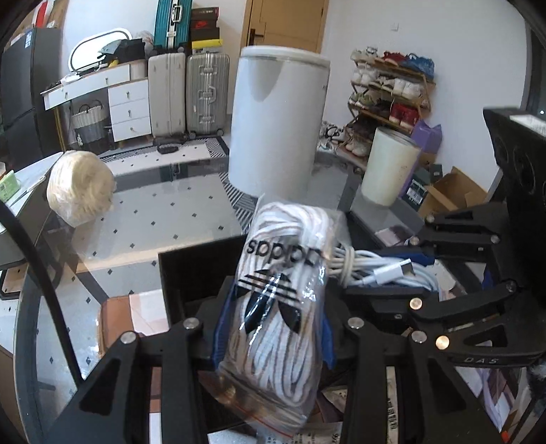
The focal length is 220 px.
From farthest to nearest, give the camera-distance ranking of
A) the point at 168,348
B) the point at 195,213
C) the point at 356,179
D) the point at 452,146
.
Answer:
the point at 452,146
the point at 356,179
the point at 195,213
the point at 168,348

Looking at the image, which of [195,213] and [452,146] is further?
[452,146]

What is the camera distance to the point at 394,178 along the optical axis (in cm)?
31.3

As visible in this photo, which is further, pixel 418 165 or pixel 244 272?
pixel 418 165

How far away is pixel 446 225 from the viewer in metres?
0.121

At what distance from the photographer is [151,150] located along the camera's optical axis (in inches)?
57.60

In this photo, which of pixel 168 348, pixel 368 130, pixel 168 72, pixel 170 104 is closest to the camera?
pixel 168 348

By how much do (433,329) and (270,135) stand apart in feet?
0.918

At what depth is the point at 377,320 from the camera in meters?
0.106

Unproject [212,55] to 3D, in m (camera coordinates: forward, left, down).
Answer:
(1.275, 0.471, -1.301)

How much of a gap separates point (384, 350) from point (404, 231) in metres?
0.311

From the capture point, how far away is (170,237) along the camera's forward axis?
0.251 m

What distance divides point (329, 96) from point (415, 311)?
2506mm

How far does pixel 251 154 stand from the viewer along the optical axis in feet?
1.010

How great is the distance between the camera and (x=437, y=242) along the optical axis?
4.48 inches

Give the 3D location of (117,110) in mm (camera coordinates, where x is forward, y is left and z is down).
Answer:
(1229, 1234, -895)

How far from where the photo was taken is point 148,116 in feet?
4.587

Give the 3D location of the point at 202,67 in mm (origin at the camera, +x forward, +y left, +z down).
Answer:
(1299, 546, -1196)

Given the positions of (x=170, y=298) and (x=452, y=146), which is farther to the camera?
(x=452, y=146)

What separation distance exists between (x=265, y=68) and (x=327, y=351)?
0.921 feet

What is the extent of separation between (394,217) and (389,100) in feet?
4.892

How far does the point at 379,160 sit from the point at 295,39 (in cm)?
238.1

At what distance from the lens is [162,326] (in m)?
0.162
